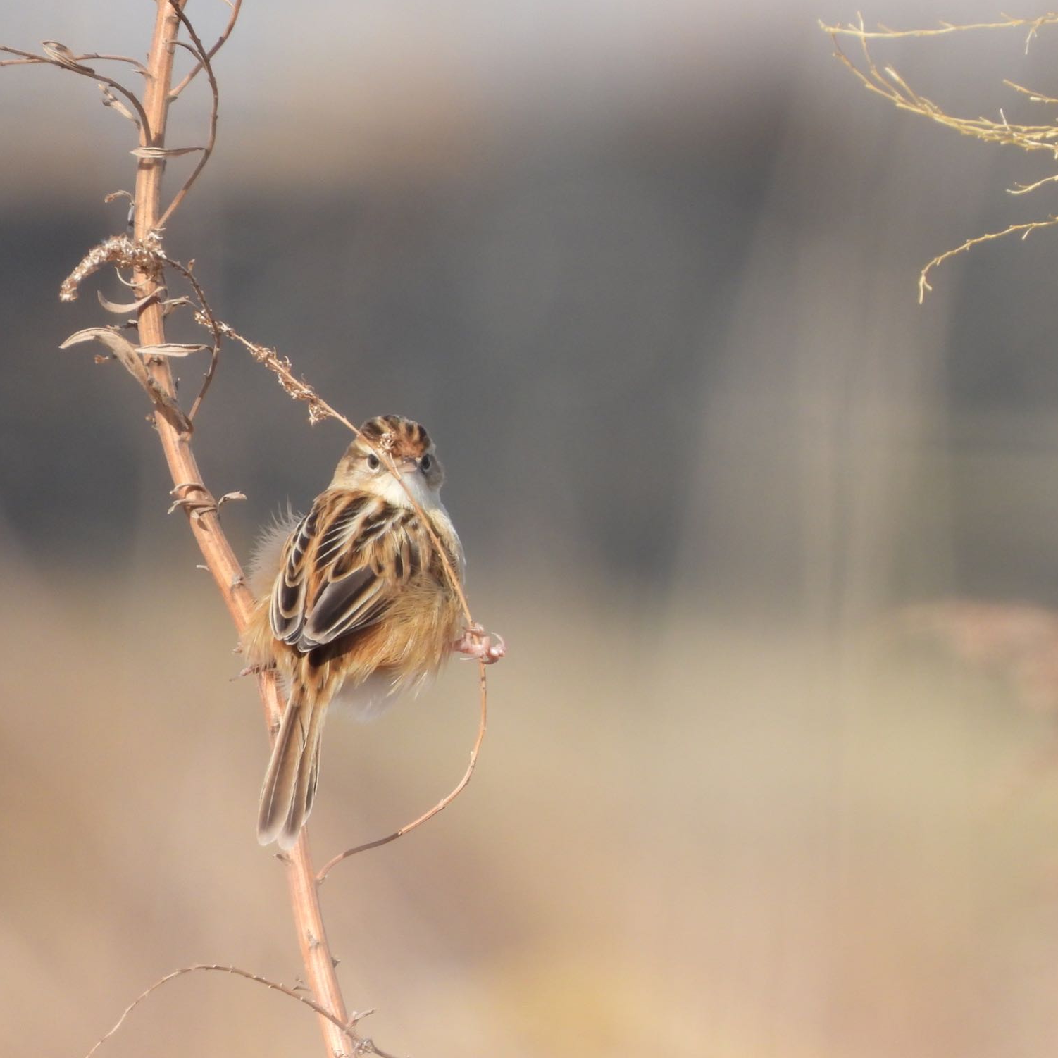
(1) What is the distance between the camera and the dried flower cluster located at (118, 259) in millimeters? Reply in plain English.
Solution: 340 millimetres, roughly.
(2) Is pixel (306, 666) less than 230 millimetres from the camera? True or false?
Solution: False
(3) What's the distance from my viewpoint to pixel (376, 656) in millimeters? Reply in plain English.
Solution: Its depth is about 472 millimetres.
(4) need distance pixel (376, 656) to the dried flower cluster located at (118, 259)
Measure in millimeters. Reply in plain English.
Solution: Around 172 millimetres.
